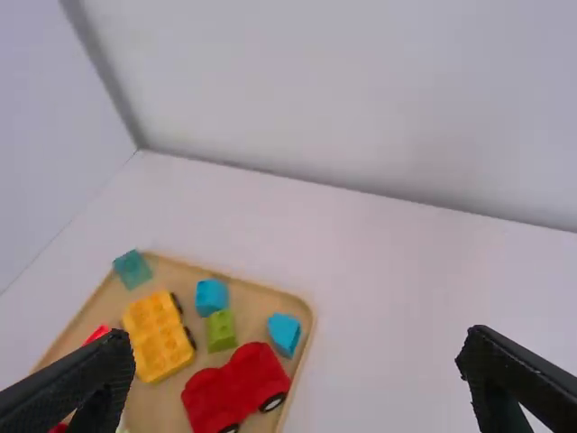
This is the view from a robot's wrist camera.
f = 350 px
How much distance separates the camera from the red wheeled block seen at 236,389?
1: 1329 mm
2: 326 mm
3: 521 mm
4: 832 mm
2

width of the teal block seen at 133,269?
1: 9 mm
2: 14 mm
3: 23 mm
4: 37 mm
4

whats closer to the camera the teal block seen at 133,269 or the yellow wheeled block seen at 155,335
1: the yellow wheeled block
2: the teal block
1

